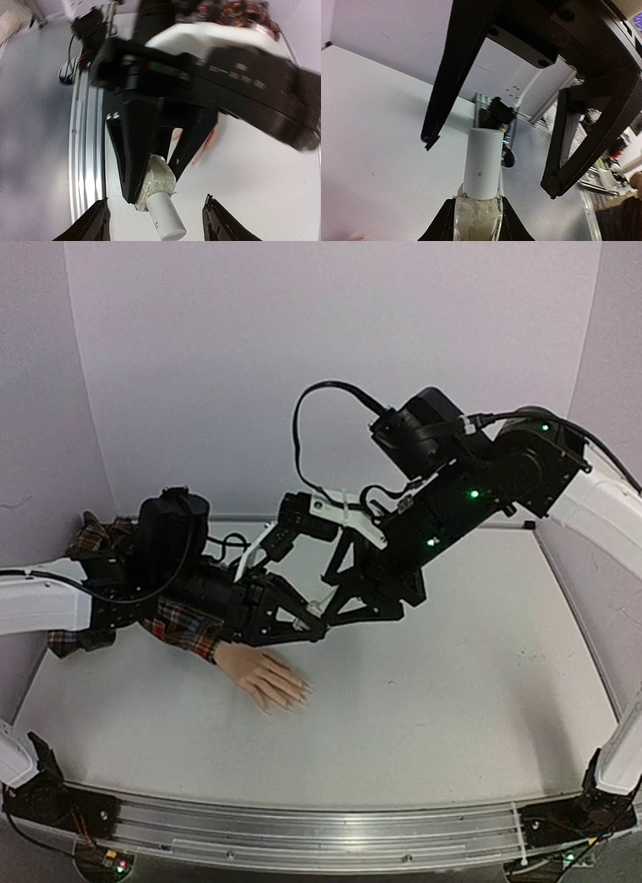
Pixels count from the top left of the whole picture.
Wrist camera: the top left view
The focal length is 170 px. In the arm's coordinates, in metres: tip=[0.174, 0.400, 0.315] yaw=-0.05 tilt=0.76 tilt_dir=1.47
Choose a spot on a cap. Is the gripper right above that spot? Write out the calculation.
Cap: pixel (168, 221)
Going straight down, the gripper lands at: (160, 206)
Gap right in the image: about 0.004 m
Gap up in the image: about -0.008 m
Image right, in the arm's axes = (cos(yaw), sin(yaw)) = (cos(-0.05), sin(-0.05)) = (0.999, -0.050)
Image up, in the arm's axes = (-sin(yaw), cos(yaw)) = (0.050, 0.999)
Move = gap right * image right + gap up * image up = 0.004 * (0.999, -0.050) + (-0.008) * (0.050, 0.999) = (0.004, -0.008) m
New position = tip + move = (0.174, 0.400) + (0.004, -0.008) = (0.178, 0.392) m
Distance to move = sqrt(0.004^2 + (-0.008)^2) = 0.009 m
Lined up (within 0.02 m)? 0.009 < 0.02, so yes
